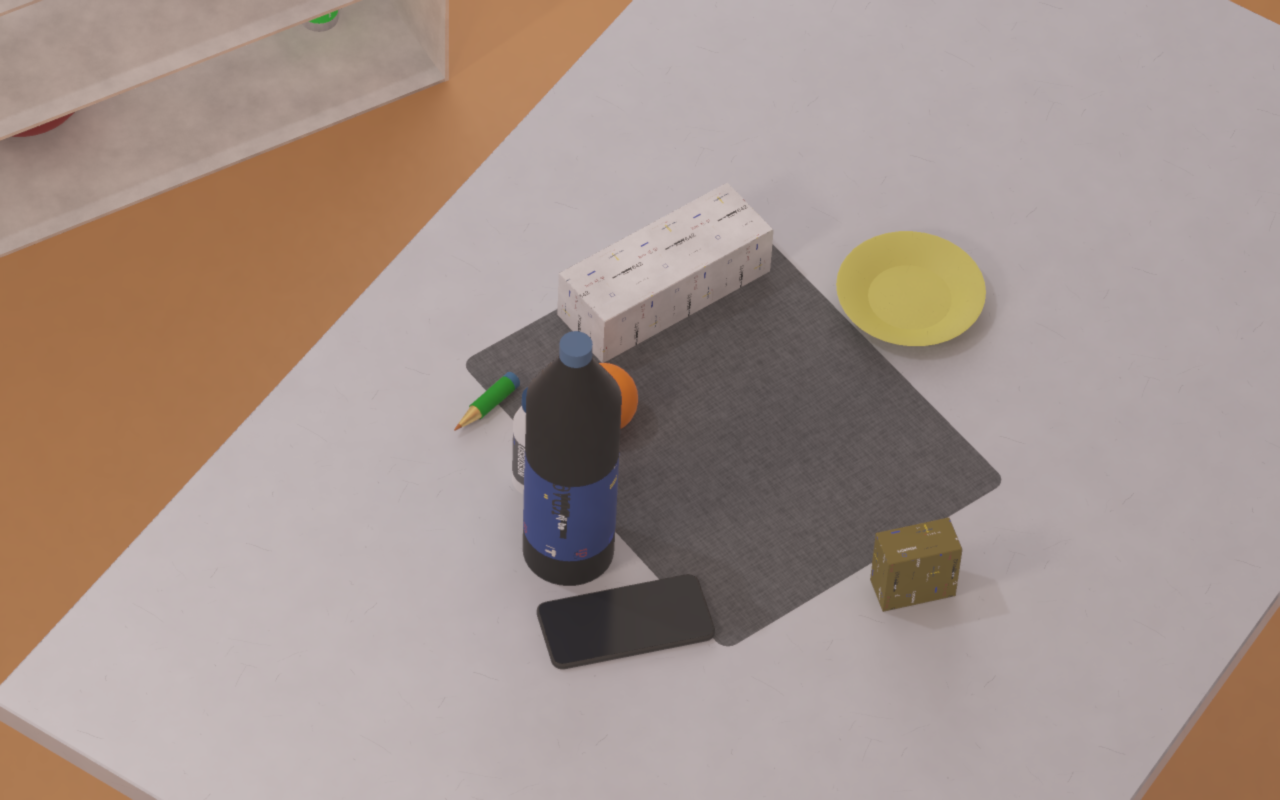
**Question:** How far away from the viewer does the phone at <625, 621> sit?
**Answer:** 14.4 ft.

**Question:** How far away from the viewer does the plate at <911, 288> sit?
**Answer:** 15.3 ft.

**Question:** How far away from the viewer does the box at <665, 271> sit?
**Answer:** 15.1 ft.

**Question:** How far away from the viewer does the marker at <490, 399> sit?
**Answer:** 14.9 ft.

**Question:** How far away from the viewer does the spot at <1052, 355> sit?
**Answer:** 15.2 ft.

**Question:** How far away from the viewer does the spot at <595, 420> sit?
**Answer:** 14.0 ft.

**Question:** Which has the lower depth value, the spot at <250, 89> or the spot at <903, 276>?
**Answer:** The spot at <903, 276>.

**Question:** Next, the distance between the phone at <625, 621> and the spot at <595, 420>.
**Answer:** 0.8 ft.

